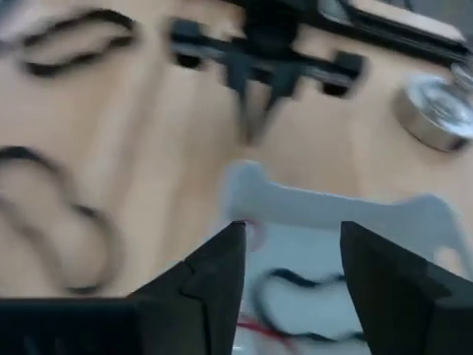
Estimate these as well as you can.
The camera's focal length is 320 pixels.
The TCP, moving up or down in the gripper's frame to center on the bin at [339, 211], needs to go 6.5 centimeters down.
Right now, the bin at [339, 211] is 16.9 centimeters from the gripper tips.
